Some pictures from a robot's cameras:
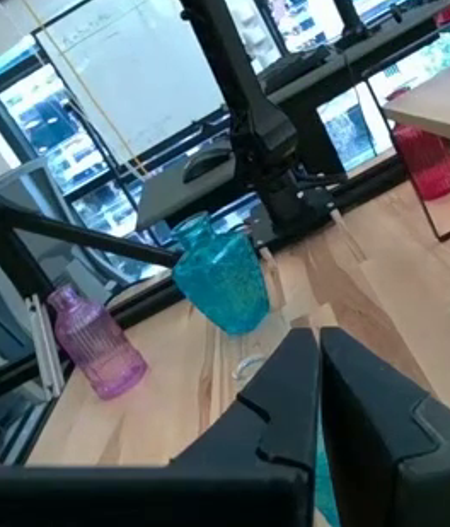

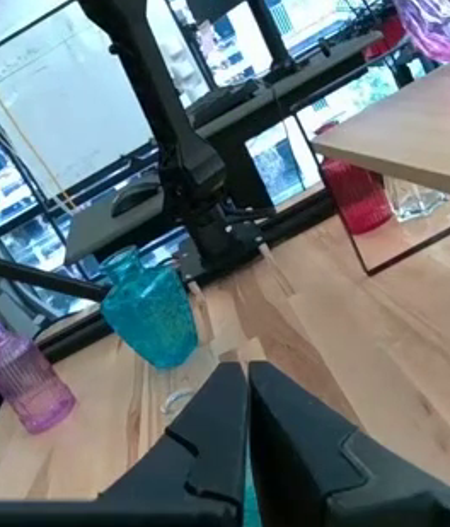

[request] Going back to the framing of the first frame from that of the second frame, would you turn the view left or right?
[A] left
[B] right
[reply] [A] left
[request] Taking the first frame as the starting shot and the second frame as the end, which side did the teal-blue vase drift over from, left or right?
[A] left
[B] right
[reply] [B] right
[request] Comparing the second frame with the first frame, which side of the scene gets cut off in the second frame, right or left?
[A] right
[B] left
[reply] [B] left
